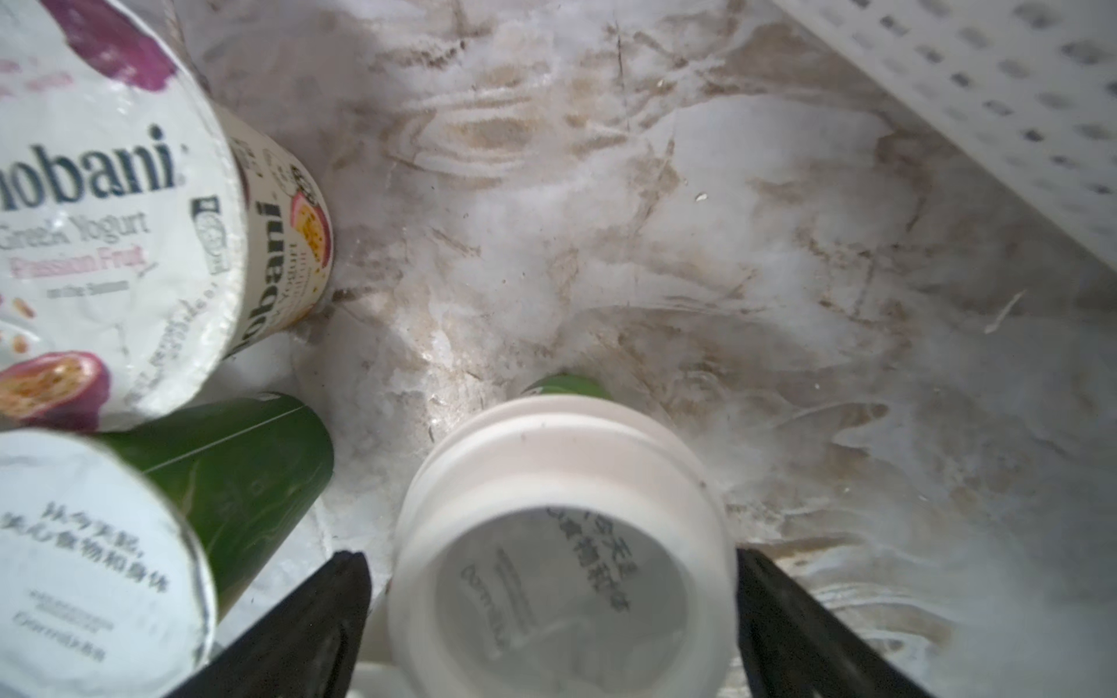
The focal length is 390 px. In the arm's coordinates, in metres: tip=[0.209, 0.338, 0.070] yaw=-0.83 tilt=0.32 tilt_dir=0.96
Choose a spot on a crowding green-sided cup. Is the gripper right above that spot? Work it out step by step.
Crowding green-sided cup: at (242, 459)
Where the gripper would land: (563, 465)
Error right in the picture ≈ -0.090 m
Error up in the picture ≈ 0.017 m
Picture right, in the arm's axes = (cos(yaw), sin(yaw)) = (cos(-0.83), sin(-0.83)) = (0.675, -0.738)
Picture up, in the arm's axes = (-sin(yaw), cos(yaw)) = (0.738, 0.675)
Move = error right × picture right + error up × picture up = -0.090 × (0.675, -0.738) + 0.017 × (0.738, 0.675) = (-0.048, 0.078) m
New position = tip + move = (0.209, 0.338) + (-0.048, 0.078) = (0.161, 0.416) m
Length of the move = √((-0.048)² + 0.078²) = 0.092 m
Lined up (within 0.02 m)? 0.092 ≥ 0.02, so no
